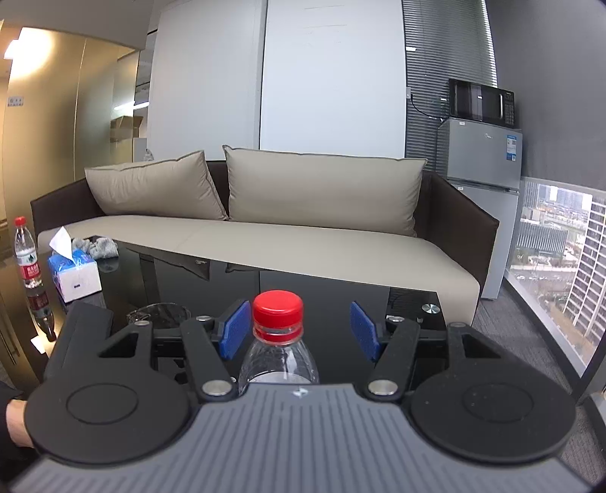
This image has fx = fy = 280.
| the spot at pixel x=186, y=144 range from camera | 2.09 metres |
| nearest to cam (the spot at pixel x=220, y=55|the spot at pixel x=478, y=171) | the spot at pixel x=478, y=171 |
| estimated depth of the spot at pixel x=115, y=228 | 1.18 metres |
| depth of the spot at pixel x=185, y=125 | 2.05 metres |
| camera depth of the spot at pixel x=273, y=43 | 1.69 metres |
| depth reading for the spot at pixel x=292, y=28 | 1.62 metres |
